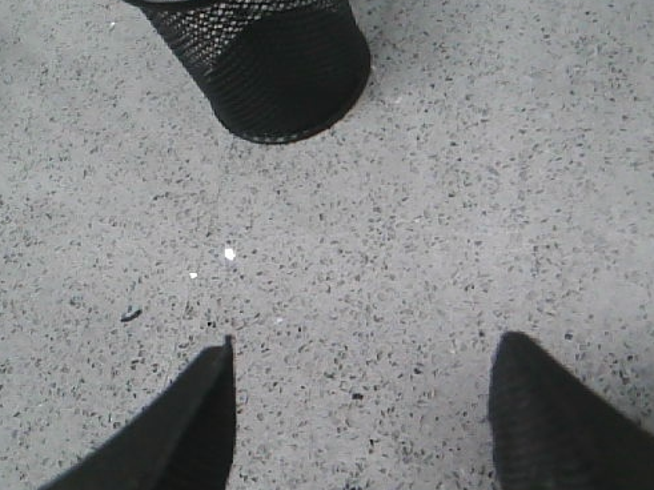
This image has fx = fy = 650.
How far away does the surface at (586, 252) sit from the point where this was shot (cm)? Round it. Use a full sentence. Looking through the camera, the surface at (586, 252) is about 24 cm away.
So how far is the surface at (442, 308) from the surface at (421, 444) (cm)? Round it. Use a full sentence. The segment joining the surface at (442, 308) and the surface at (421, 444) has a length of 5 cm.
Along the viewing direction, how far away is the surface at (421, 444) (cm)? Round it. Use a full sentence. The range from the camera to the surface at (421, 444) is 23 cm.
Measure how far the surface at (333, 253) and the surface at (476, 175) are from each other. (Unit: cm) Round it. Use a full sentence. Measured in 3D, the distance from the surface at (333, 253) to the surface at (476, 175) is 7 cm.
